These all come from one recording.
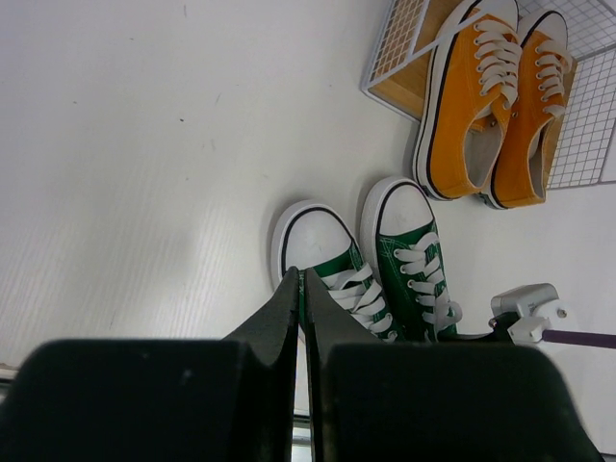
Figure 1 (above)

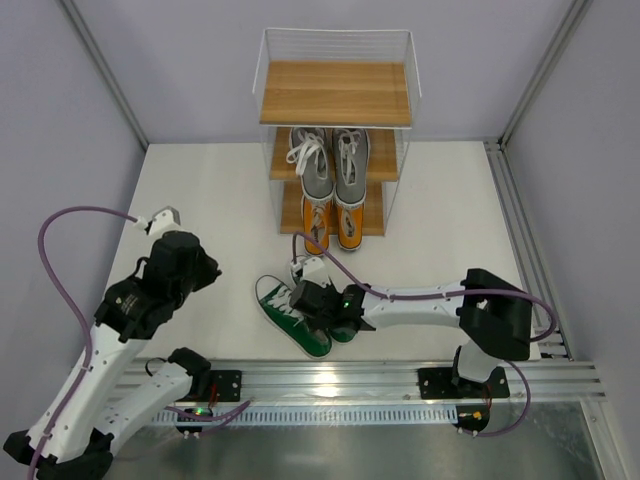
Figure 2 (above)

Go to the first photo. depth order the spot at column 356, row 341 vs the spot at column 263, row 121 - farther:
spot at column 263, row 121
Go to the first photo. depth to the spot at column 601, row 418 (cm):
57.5
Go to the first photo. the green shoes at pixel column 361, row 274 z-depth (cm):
34.7
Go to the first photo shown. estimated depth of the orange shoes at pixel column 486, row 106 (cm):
36.6
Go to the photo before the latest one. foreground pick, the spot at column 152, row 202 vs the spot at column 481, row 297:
spot at column 152, row 202
